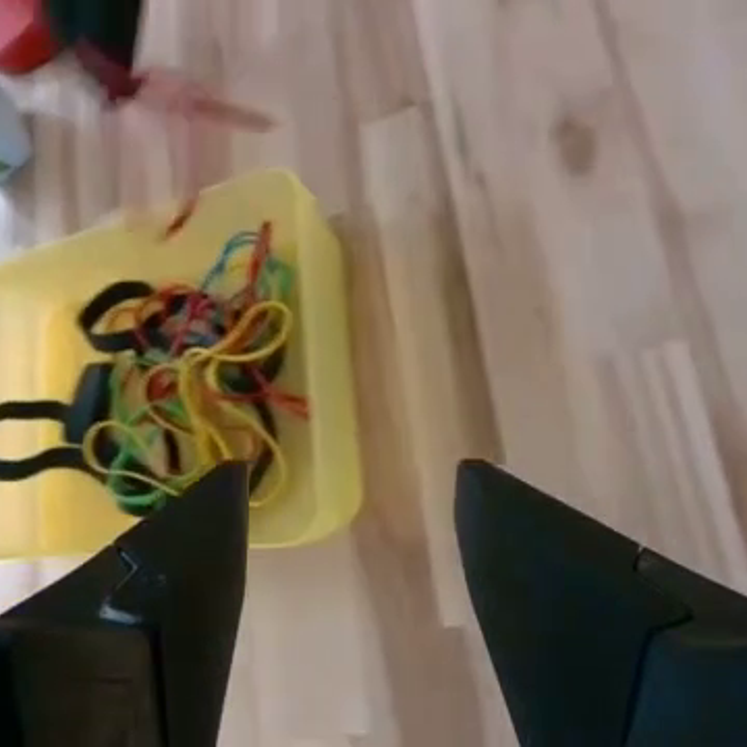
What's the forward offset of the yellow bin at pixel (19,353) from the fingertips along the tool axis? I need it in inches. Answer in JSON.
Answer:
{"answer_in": 13.9}
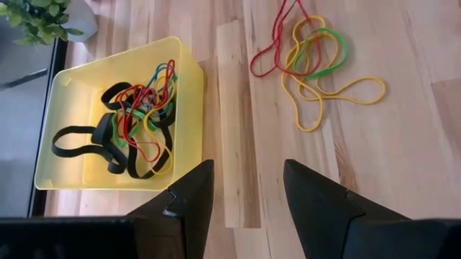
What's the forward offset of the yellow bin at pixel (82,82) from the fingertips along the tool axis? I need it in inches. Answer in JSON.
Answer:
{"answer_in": 12.0}
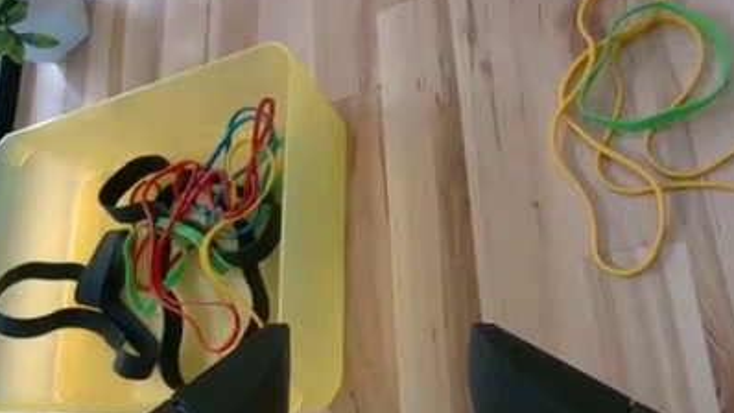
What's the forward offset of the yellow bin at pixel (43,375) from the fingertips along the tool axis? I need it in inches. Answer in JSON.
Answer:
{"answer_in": 10.4}
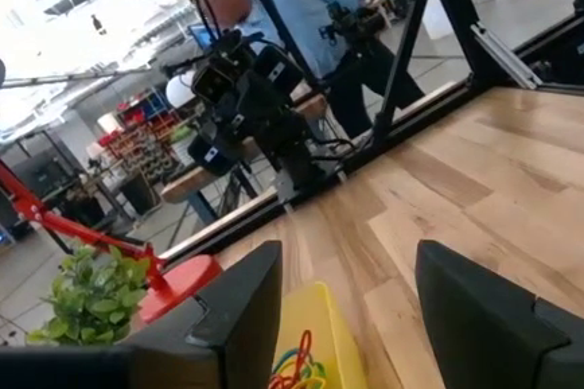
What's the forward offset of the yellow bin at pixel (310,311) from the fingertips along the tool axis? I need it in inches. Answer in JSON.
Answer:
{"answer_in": 8.6}
